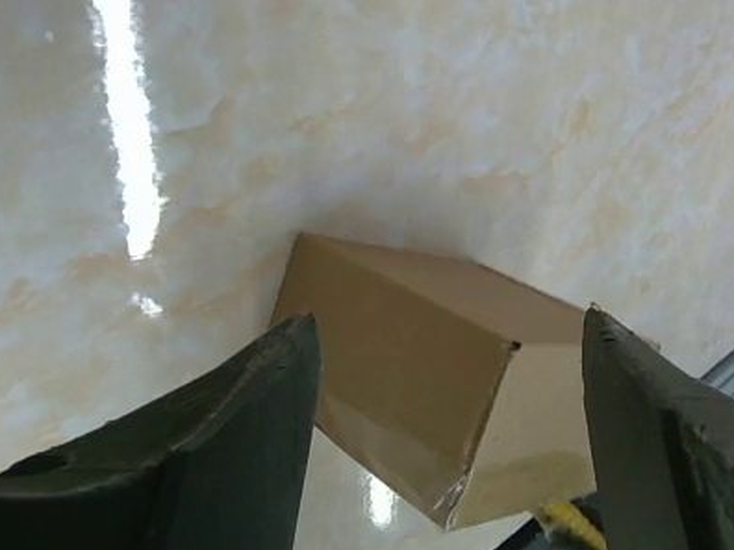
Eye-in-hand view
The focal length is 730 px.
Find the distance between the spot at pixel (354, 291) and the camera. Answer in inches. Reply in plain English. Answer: The camera sees the spot at pixel (354, 291) at a depth of 9.9 in.
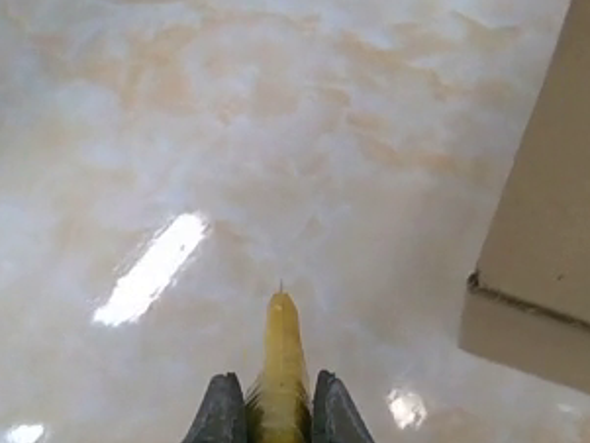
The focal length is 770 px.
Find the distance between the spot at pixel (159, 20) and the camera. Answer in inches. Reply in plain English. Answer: The camera sees the spot at pixel (159, 20) at a depth of 13.2 in.
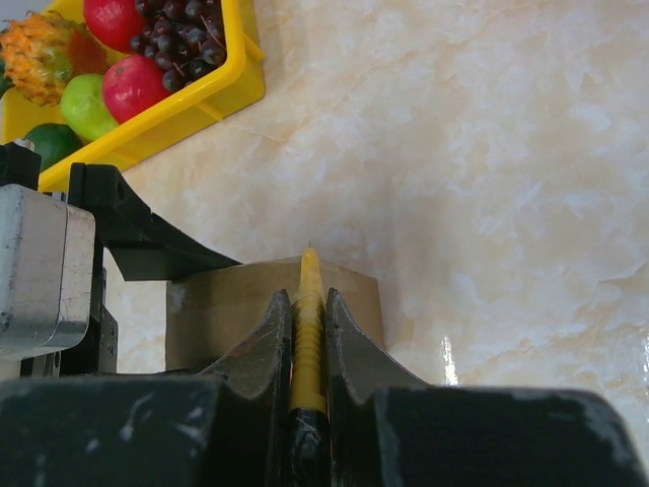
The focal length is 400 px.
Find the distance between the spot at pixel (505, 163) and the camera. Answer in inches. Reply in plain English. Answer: The camera sees the spot at pixel (505, 163) at a depth of 10.8 in.
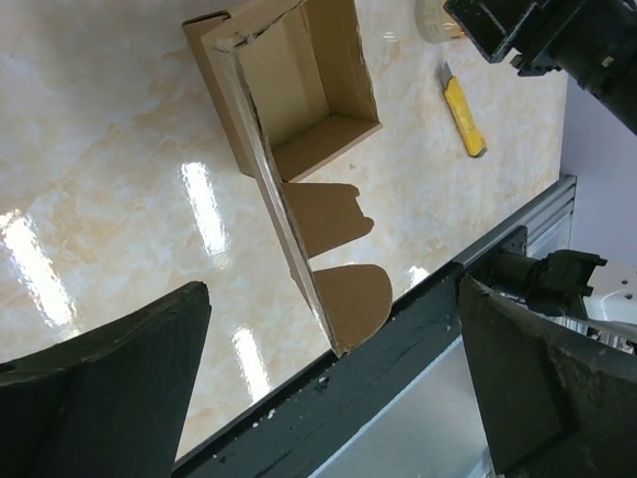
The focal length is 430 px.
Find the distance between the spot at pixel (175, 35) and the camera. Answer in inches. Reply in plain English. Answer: The camera sees the spot at pixel (175, 35) at a depth of 10.9 in.
